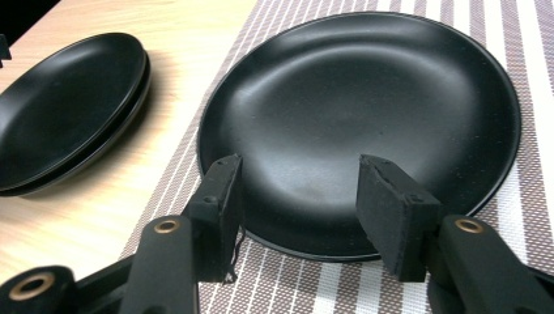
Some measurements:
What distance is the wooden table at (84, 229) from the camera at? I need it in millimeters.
243 millimeters.
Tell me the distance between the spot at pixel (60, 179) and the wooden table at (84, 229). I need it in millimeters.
51 millimeters.
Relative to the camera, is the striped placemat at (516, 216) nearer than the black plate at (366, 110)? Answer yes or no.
Yes.
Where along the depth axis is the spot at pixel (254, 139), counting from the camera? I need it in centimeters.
23.1 centimeters.
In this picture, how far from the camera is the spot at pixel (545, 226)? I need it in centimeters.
15.0 centimeters.
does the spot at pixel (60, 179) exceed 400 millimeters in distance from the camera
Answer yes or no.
No.
